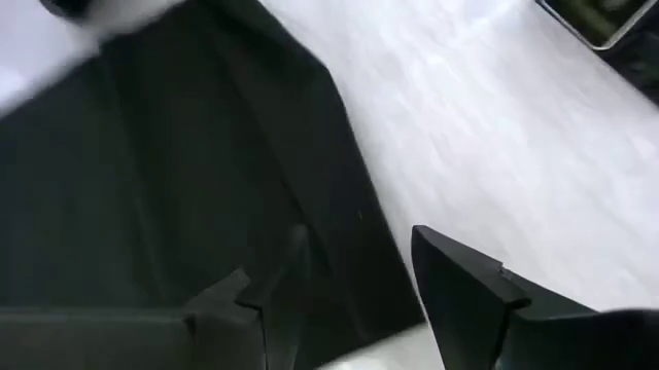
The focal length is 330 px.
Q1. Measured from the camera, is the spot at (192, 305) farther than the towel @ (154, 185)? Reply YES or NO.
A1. NO.

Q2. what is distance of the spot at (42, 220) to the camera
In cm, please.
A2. That's 20.3 cm.

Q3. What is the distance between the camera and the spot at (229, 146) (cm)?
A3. It's roughly 18.3 cm from the lens.

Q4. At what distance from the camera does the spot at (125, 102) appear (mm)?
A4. It's roughly 209 mm from the lens.

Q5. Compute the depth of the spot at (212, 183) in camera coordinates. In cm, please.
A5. 18.1 cm from the camera.

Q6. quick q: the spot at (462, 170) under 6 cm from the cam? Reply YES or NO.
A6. NO.

